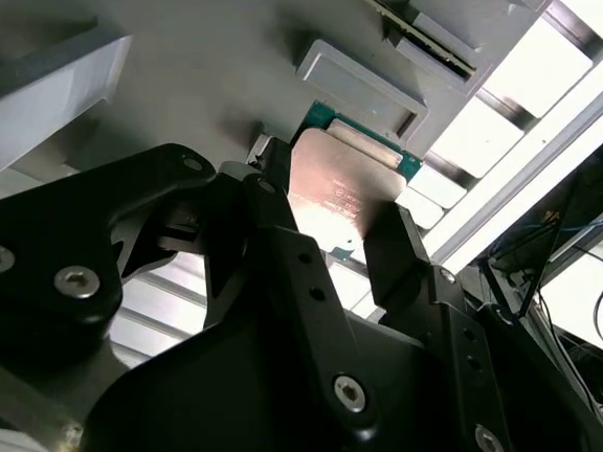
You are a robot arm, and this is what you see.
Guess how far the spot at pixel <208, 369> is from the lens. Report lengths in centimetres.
It's about 6.5 centimetres away.
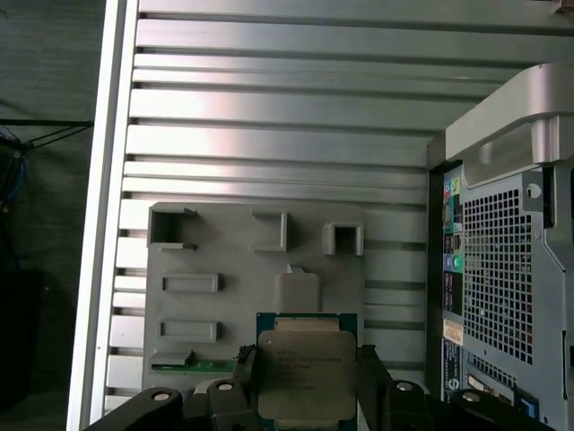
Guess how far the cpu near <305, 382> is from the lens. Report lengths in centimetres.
It's about 15.1 centimetres away.
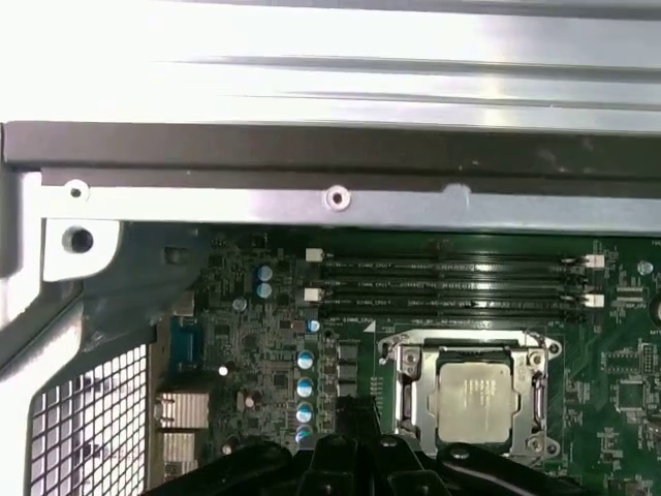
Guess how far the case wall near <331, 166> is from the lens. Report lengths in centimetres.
It's about 7.7 centimetres away.
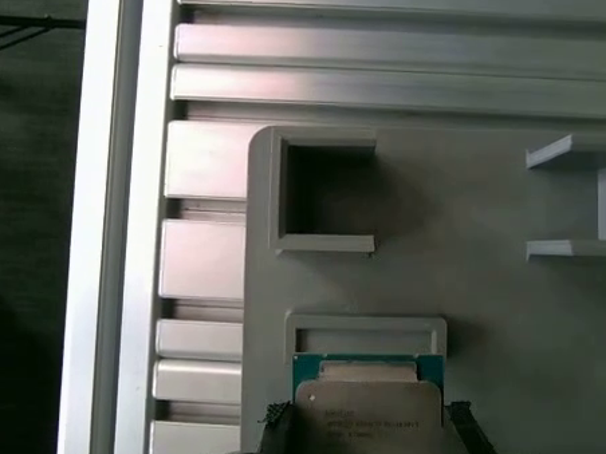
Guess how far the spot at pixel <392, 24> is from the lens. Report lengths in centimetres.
It's about 21.1 centimetres away.
